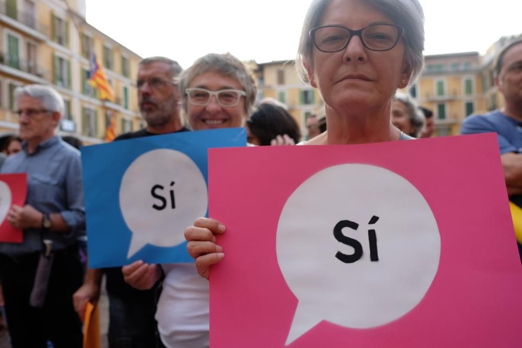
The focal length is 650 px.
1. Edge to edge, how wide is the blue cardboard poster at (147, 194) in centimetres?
43 centimeters
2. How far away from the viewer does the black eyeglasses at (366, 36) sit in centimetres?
112 centimeters
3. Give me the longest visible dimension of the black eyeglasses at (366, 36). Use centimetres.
16 centimeters
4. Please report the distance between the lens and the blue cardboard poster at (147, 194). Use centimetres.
139 centimeters
